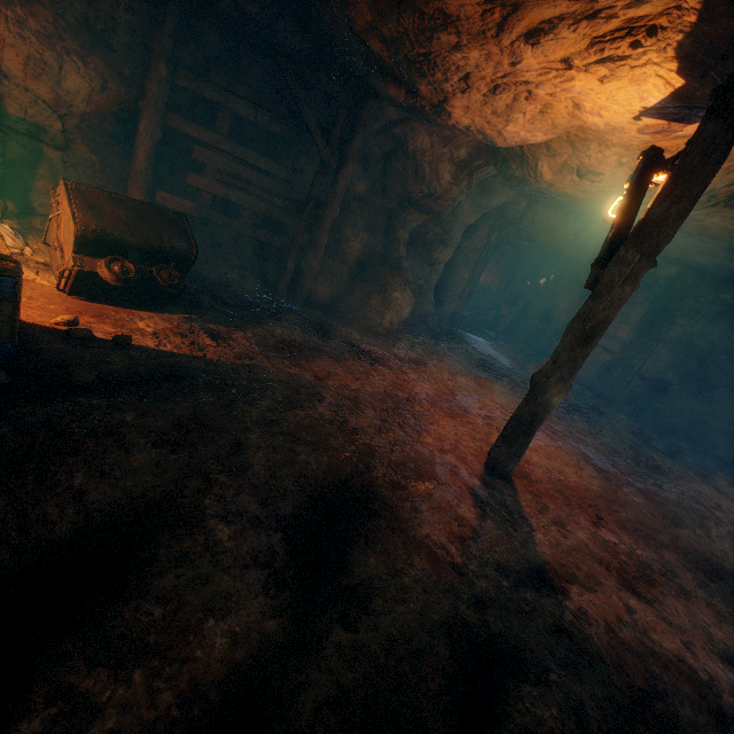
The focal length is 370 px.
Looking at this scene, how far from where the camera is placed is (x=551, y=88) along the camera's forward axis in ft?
16.3

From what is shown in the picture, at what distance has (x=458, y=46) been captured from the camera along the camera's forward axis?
4293mm

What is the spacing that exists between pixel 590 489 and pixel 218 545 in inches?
215

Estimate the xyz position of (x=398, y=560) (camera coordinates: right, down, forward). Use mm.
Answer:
(252, 1547, 2938)

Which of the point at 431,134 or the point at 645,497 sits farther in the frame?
the point at 431,134

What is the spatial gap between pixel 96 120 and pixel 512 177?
9050 mm

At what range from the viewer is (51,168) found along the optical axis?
6.58m

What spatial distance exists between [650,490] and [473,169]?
7789mm

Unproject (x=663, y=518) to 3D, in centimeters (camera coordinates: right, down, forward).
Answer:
(451, 231, 558)

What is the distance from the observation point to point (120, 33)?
630 cm

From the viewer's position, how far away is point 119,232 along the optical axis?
15.1 ft

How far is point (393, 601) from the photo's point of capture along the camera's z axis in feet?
8.41

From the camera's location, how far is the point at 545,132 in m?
6.30

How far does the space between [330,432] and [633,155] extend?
699cm

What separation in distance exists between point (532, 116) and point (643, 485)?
662 centimetres

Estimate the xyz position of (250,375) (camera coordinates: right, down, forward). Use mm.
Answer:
(-1437, 106, 4531)

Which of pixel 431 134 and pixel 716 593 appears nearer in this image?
pixel 716 593

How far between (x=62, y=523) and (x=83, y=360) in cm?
206

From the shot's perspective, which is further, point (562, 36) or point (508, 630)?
point (562, 36)

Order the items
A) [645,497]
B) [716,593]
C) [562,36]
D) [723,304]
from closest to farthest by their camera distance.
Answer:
[562,36] → [716,593] → [645,497] → [723,304]

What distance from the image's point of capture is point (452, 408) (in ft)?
20.9

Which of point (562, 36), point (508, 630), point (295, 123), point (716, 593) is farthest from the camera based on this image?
point (295, 123)

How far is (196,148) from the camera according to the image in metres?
6.91
